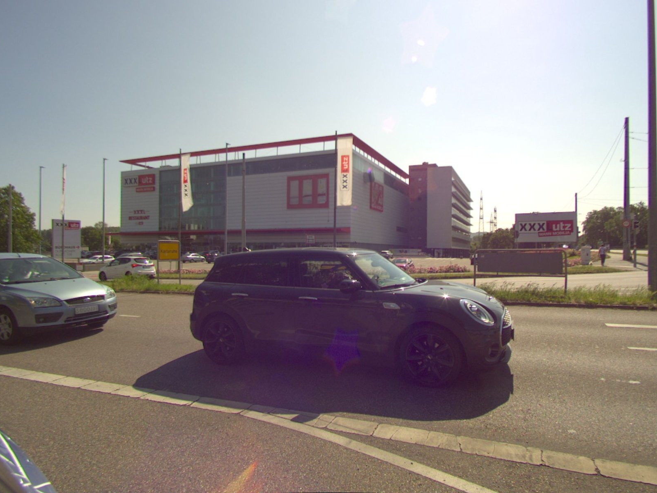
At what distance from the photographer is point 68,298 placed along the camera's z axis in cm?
703

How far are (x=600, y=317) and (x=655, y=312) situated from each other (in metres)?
1.23

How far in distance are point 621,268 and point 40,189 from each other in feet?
222

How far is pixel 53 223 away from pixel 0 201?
33.9 ft

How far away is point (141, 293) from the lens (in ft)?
45.9

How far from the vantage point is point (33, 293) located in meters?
6.87

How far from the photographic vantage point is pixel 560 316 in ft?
26.1

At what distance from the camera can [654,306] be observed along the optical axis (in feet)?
27.0

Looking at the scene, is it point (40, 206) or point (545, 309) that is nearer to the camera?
point (545, 309)

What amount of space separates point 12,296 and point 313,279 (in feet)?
17.2

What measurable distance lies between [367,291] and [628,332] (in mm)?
4719

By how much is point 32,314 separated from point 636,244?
33.6m

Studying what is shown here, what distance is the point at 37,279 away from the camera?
296 inches

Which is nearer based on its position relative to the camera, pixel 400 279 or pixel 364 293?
pixel 364 293

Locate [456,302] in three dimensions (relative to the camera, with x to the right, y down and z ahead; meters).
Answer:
(1.32, 0.56, 4.21)

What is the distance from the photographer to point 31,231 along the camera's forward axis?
165 feet

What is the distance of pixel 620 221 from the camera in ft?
114

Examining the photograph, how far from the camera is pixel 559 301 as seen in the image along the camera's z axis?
9021 millimetres

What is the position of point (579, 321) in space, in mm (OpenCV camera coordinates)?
(4507, 1318, 7289)

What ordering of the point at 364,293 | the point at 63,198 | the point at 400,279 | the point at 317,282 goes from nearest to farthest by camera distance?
the point at 364,293
the point at 317,282
the point at 400,279
the point at 63,198

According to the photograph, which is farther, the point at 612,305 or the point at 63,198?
the point at 63,198

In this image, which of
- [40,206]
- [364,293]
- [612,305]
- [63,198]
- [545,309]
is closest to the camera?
[364,293]

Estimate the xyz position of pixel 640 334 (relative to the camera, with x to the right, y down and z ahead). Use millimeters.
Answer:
(4829, 1316, 6265)
